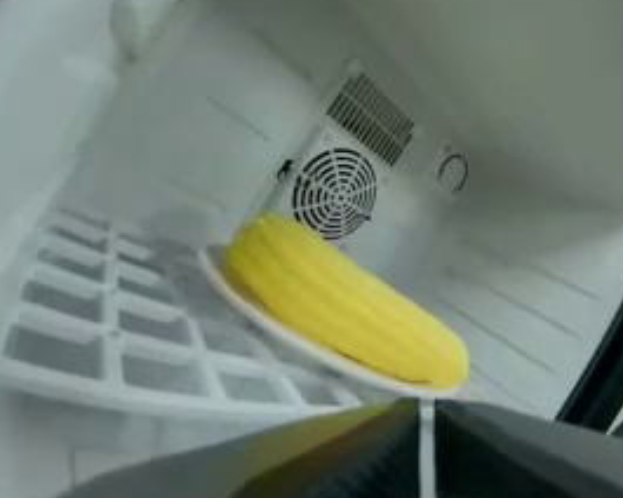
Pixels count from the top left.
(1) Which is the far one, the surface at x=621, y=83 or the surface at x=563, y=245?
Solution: surface at x=563, y=245
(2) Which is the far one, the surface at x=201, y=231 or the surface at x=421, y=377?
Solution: surface at x=201, y=231
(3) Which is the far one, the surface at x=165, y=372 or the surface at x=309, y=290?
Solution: surface at x=309, y=290
